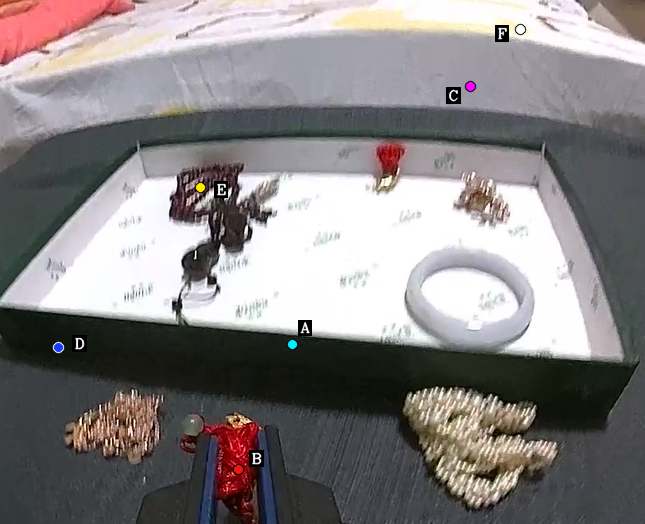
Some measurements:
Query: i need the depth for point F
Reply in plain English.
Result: Point F sits about 530 mm away.
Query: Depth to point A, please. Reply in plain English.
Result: It's roughly 189 mm from the lens.
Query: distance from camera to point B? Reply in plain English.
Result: Roughly 106 mm.
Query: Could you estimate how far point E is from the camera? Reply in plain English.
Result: It's 354 mm away.
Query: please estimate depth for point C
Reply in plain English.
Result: Around 506 mm.
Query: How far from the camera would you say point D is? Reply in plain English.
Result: The camera is 226 mm from point D.
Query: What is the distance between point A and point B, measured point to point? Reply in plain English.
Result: It comes to 85 mm.
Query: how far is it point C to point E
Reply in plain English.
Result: My estimate is 331 mm.
